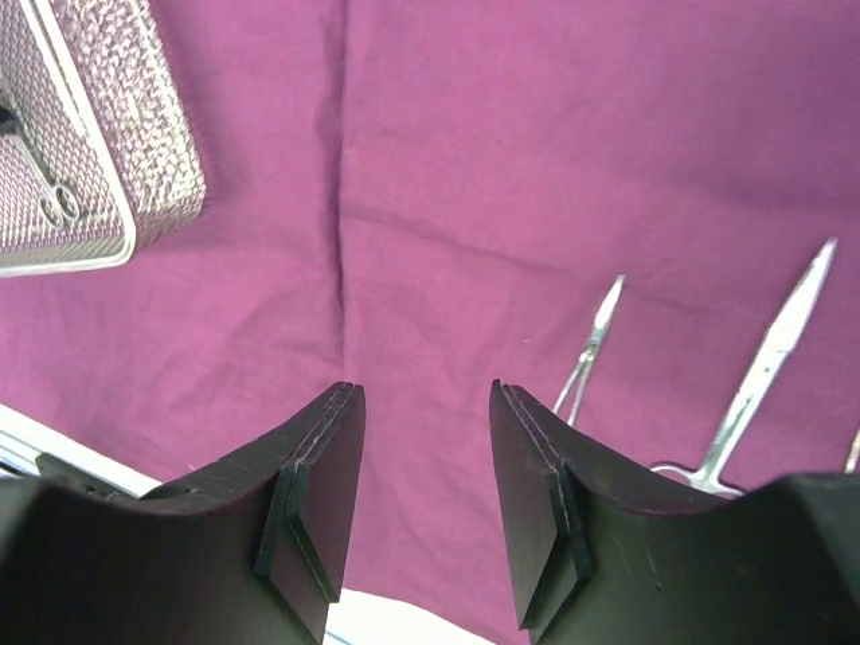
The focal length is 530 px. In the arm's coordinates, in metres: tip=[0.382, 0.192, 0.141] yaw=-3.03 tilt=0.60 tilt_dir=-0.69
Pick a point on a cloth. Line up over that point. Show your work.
Cloth: pixel (440, 175)
Going straight down, the gripper lands at: (537, 253)
Gap right in the image ≈ -0.051 m
Gap up in the image ≈ 0.033 m
Image right, in the arm's axes = (cos(yaw), sin(yaw)) = (cos(-3.03), sin(-3.03)) = (-0.994, -0.111)
Image up, in the arm's axes = (-sin(yaw), cos(yaw)) = (0.111, -0.994)
Move = gap right × image right + gap up × image up = -0.051 × (-0.994, -0.111) + 0.033 × (0.111, -0.994) = (0.054, -0.027) m
Goal = tip + move = (0.382, 0.192) + (0.054, -0.027) = (0.436, 0.165) m
Distance to move = √(0.054² + (-0.027)²) = 0.060 m
Lined up already (within 0.02 m)? 0.060 ≥ 0.02, so no
